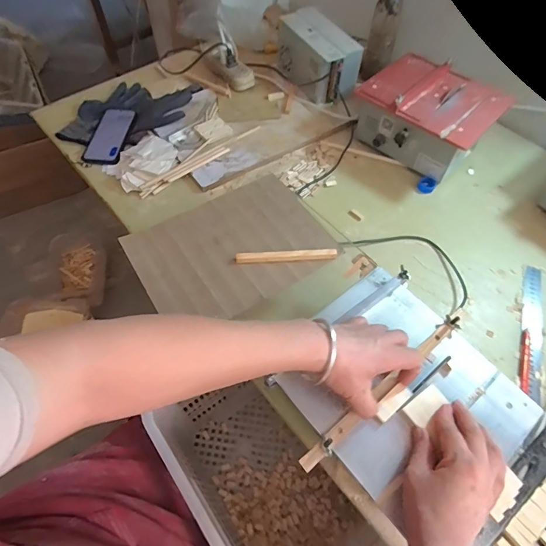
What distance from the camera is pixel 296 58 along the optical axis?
2.908ft

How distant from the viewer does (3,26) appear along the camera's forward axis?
1.585 meters

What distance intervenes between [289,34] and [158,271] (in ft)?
2.208

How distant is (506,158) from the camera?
2.687 feet

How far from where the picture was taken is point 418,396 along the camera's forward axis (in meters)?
0.458

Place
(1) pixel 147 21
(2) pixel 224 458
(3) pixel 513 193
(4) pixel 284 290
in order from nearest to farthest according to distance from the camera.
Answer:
1. (4) pixel 284 290
2. (3) pixel 513 193
3. (2) pixel 224 458
4. (1) pixel 147 21

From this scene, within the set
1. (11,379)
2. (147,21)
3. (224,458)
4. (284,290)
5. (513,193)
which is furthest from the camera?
(147,21)

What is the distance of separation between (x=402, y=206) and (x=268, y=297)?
37.9cm

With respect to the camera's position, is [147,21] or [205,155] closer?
[205,155]

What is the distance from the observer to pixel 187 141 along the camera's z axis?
0.805m

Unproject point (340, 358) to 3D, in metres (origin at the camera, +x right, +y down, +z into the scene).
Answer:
(0.067, 0.085, 0.382)

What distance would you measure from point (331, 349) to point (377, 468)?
0.509 ft

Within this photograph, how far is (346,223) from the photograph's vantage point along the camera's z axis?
72.8 cm

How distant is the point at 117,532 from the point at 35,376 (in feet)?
1.184

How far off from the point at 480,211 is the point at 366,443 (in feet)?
1.751

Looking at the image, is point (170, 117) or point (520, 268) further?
point (170, 117)

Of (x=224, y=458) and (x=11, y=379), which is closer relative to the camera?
(x=11, y=379)

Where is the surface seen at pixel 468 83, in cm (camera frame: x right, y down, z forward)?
(38.6, -37.4, 75.6)

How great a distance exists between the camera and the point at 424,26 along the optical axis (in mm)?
872

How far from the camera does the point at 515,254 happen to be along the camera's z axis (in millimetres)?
694

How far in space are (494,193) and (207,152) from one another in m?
0.590

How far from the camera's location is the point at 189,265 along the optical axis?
1.805ft

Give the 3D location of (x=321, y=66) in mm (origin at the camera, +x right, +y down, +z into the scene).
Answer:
(104, -441, 820)
